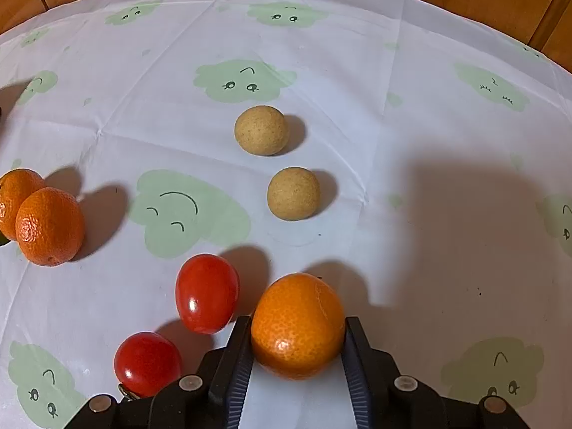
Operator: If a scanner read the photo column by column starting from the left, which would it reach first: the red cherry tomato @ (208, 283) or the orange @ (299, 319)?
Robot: the red cherry tomato
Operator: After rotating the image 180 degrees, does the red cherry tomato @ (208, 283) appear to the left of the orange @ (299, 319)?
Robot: no
